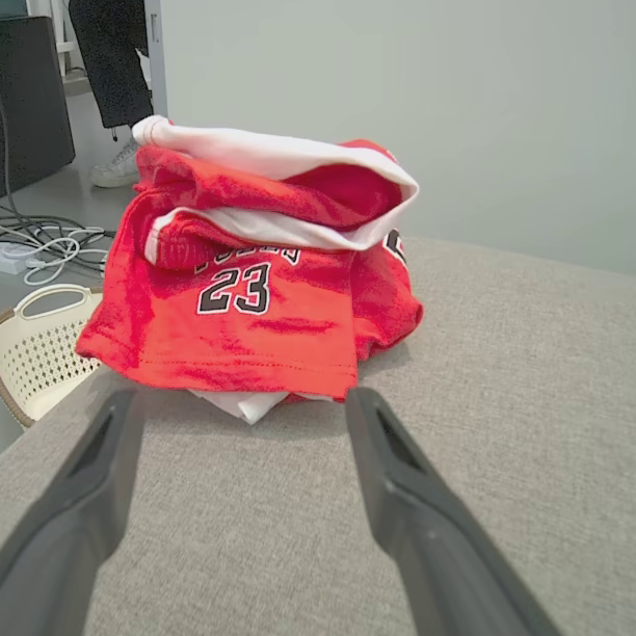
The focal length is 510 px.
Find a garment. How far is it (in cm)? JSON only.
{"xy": [256, 293], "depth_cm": 23.9}
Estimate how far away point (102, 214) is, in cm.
136.5
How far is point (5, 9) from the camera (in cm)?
121.0
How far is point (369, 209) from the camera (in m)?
0.239
